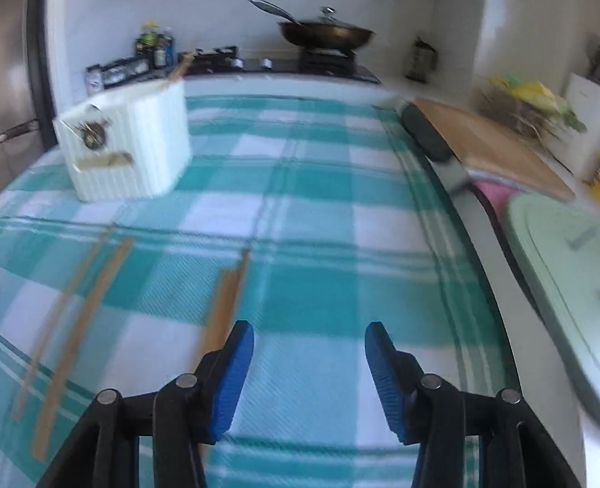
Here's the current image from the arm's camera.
Not the pixel distance, the real one: how far is the spot at pixel (219, 236) from the spot at pixel (411, 196)?
23.1 cm
distance from the spot at pixel (346, 72) to the spot at pixel (155, 198)?
71.1 cm
Estimate the distance between the camera and the spot at pixel (219, 236).
26.0 cm
Please tell me the depth of the spot at pixel (264, 256) as seen from the camera.
24.4 cm
